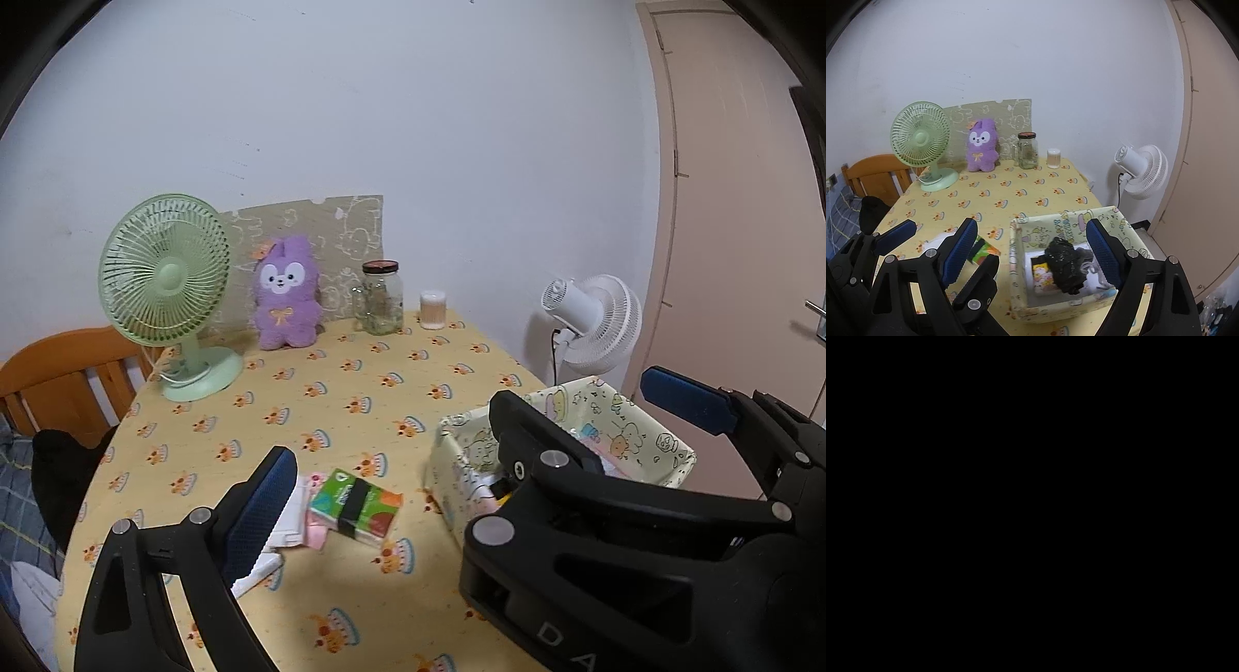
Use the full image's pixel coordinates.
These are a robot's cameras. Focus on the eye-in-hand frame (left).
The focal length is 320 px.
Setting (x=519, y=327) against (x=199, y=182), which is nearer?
(x=199, y=182)

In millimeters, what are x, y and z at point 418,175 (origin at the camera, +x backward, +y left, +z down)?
(-625, -5, -416)

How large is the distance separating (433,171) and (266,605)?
0.791 m

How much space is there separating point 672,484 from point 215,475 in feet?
1.486

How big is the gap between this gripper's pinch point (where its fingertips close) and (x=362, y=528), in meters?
0.157

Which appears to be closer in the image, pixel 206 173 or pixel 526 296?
pixel 206 173

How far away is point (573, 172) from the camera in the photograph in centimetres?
73.1

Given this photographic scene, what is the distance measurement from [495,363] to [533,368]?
53.8 centimetres

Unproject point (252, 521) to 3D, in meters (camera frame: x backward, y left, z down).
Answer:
(-0.076, 0.048, 0.047)

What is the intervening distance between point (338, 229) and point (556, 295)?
21.06 inches

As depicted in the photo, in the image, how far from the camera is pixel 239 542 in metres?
0.068

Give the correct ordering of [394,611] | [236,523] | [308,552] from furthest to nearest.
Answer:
[308,552], [394,611], [236,523]

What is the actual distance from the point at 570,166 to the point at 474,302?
20.30 inches

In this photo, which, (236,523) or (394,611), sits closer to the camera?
(236,523)

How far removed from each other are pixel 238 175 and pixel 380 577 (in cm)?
70.7

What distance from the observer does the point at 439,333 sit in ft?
2.113

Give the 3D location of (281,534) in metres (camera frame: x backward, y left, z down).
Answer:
(-0.209, 0.107, 0.136)

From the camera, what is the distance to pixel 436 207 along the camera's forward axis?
673mm

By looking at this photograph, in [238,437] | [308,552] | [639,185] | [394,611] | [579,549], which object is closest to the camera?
[579,549]

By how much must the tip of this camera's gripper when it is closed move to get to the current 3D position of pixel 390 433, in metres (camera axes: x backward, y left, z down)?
(-0.254, 0.031, 0.053)

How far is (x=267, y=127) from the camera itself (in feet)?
1.532

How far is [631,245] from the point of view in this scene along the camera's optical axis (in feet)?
3.027

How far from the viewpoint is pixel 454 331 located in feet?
2.153

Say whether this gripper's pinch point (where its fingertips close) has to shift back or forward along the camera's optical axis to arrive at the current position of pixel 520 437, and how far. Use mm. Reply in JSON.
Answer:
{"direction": "back", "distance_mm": 46}

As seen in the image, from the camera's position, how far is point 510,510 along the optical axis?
57 millimetres

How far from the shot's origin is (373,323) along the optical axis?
624 mm

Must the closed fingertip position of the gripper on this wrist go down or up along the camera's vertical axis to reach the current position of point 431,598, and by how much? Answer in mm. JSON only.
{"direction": "down", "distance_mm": 153}
